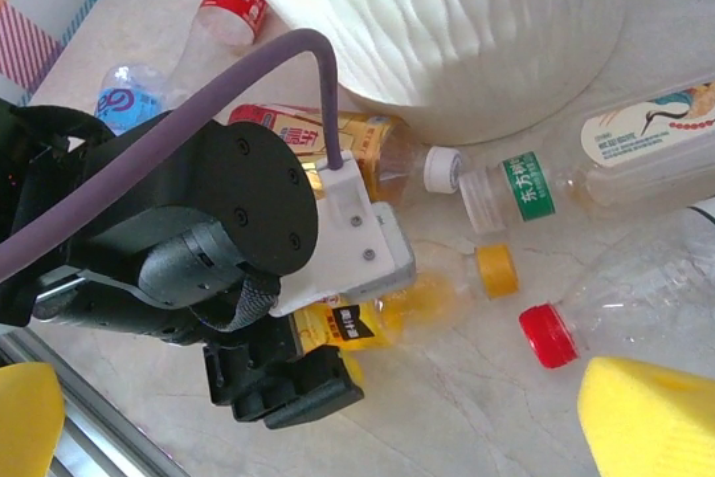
How far are the gripper fingertips from the red cap? About 21.7 cm.
Along the approach axis, how far is the green label at (526, 179) ahead of the jaws? About 20.6 cm.
how far is the hand from the bird-label bottle at (658, 155) at the finger tips About 25.6 cm.
Sideways, where's the green label at (526, 179) compared to the fingertips? Right: 12.3 cm.
